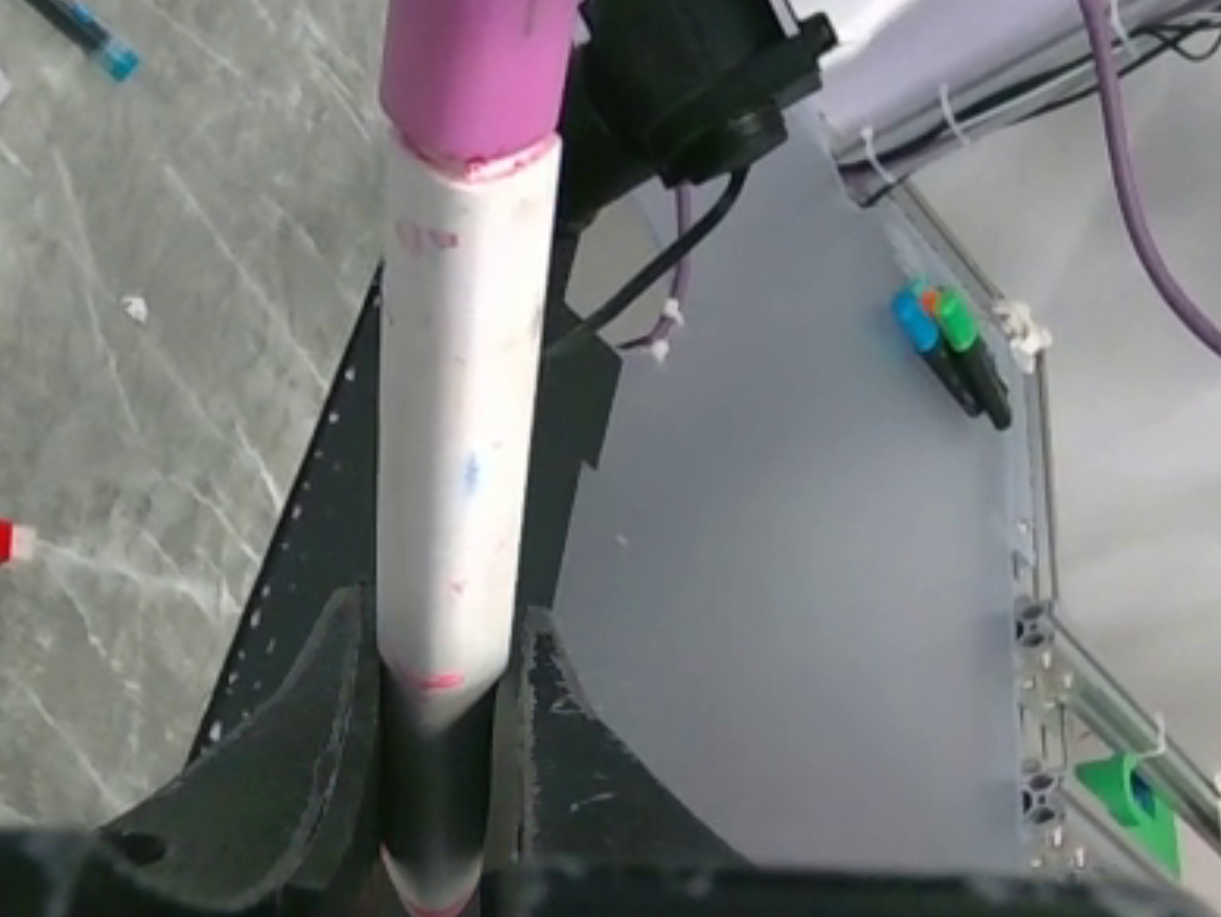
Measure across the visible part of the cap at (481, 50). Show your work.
Actual size ≈ 1.2 cm
Opposite edges: (387, 37), (567, 63)
Size in the image = √((567 − 387)² + (63 − 37)²) = 182 px
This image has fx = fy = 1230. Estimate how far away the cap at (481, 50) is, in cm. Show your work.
Distance from the camera = focal length × actual size ÷ size in the image = 1230 × 1.2 ÷ 182 = 8.1 cm
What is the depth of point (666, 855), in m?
0.08
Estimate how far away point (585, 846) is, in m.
0.08
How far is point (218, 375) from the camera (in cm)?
40.1
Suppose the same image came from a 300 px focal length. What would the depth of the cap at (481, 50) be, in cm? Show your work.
Distance from the camera = focal length × actual size ÷ size in the image = 300 × 1.2 ÷ 182 = 2.0 cm
